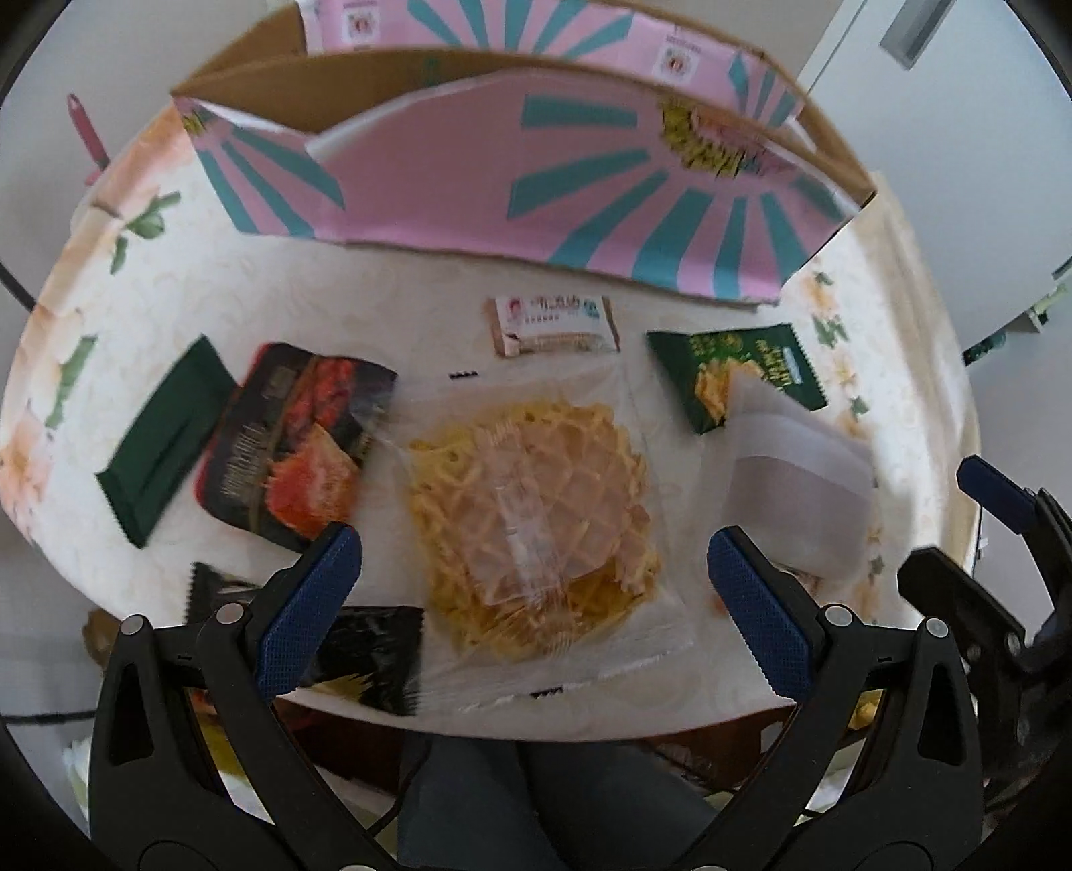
Suppose a toy car drives from the black-red packet at (x=289, y=436) straight to the photo's left side. Does it have to cross the middle of the photo?
No

Would a person facing the camera need to reach to their left to get the green snack packet at (x=737, y=374)?
Yes

